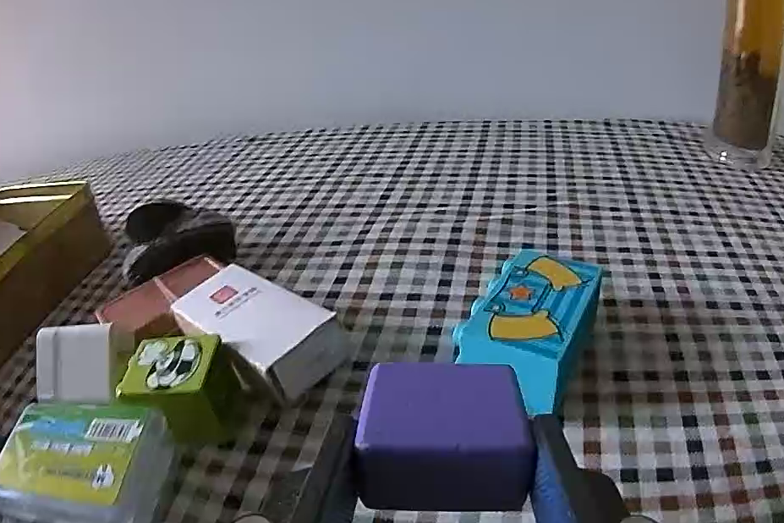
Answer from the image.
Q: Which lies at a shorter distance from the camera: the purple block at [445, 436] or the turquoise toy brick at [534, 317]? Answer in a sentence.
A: The purple block is nearer.
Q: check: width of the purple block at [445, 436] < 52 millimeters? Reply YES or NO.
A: YES
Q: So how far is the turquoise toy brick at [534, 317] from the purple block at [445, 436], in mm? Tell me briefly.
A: Approximately 87 millimeters.
